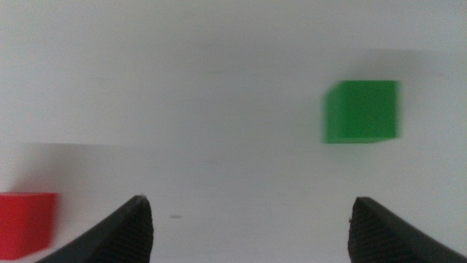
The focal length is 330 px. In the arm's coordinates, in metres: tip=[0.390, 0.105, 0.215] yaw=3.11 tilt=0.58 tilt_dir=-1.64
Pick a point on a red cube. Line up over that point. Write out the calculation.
Red cube: pixel (28, 208)
Where the gripper would land: (235, 215)
Gap right in the picture ≈ -0.167 m
Gap up in the picture ≈ 0.006 m
Picture right, in the arm's axes = (cos(yaw), sin(yaw)) = (cos(3.11), sin(3.11)) = (-1.000, 0.032)
Picture up, in the arm's axes = (-sin(yaw), cos(yaw)) = (-0.032, -1.000)
Move = gap right · picture right + gap up · picture up = -0.167 · (-1.000, 0.032) + 0.006 · (-0.032, -1.000) = (0.167, -0.011) m
Goal = tip + move = (0.390, 0.105) + (0.167, -0.011) = (0.557, 0.094) m
Length of the move = √(0.167² + (-0.011)²) = 0.167 m
Already lined up (within 0.02 m)? 0.167 ≥ 0.02, so no
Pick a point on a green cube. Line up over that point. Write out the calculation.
Green cube: pixel (360, 99)
Where the gripper would land: (235, 215)
Gap right in the picture ≈ 0.104 m
Gap up in the picture ≈ 0.095 m
Picture right, in the arm's axes = (cos(yaw), sin(yaw)) = (cos(3.11), sin(3.11)) = (-1.000, 0.032)
Picture up, in the arm's axes = (-sin(yaw), cos(yaw)) = (-0.032, -1.000)
Move = gap right · picture right + gap up · picture up = 0.104 · (-1.000, 0.032) + 0.095 · (-0.032, -1.000) = (-0.107, -0.092) m
Goal = tip + move = (0.390, 0.105) + (-0.107, -0.092) = (0.283, 0.013) m
Length of the move = √((-0.107)² + (-0.092)²) = 0.141 m
Already lined up (within 0.02 m)? 0.141 ≥ 0.02, so no
